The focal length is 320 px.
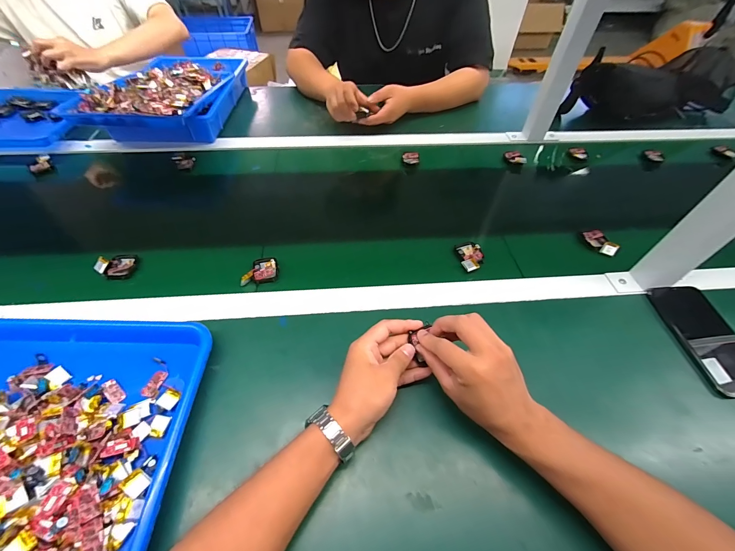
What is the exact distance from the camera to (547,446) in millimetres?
301

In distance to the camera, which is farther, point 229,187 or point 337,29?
point 337,29

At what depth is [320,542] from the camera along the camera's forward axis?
30.3 centimetres

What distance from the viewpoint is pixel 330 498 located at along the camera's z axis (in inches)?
12.80

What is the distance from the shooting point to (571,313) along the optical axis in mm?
451

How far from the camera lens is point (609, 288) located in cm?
49.5

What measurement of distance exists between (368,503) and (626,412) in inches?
12.62

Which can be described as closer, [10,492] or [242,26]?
[10,492]

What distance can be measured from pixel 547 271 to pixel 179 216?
0.749 m

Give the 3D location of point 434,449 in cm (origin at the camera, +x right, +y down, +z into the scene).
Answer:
(7.2, 18.7, 34.9)

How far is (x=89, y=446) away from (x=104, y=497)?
0.055 meters

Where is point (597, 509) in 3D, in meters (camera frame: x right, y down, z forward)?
(0.197, 0.201, 0.278)

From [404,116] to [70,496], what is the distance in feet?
2.803

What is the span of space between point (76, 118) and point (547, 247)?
0.878 metres

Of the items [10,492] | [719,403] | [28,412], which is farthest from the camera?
[719,403]

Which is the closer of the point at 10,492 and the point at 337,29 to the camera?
the point at 10,492

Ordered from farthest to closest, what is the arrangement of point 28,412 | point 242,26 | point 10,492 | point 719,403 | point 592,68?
point 242,26 → point 592,68 → point 719,403 → point 28,412 → point 10,492

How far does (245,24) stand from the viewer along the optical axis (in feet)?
7.368

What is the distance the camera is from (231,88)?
2.552 feet

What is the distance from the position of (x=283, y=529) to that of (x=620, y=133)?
1048 millimetres

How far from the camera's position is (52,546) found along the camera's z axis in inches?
10.77

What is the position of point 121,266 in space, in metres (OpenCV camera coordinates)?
(-0.370, -0.013, 0.487)

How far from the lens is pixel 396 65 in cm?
99.9
